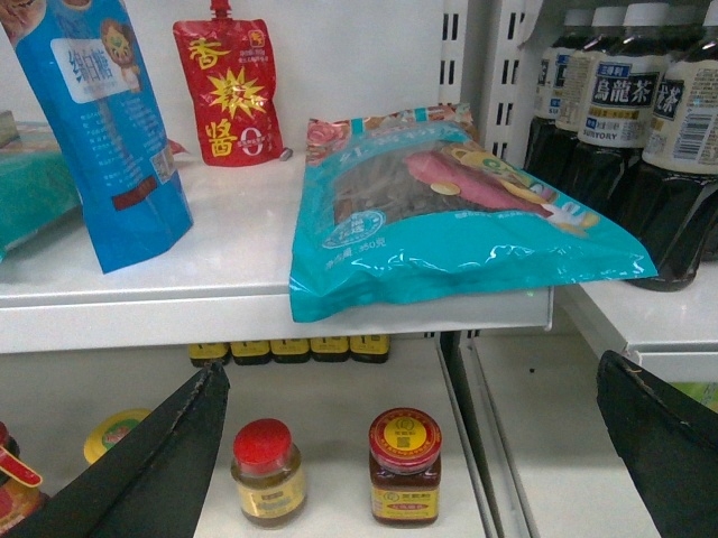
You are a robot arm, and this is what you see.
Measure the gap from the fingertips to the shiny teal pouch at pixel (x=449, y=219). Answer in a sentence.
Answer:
Distance is 7.2 in.
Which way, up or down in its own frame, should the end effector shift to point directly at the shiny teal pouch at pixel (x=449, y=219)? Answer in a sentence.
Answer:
It's down.
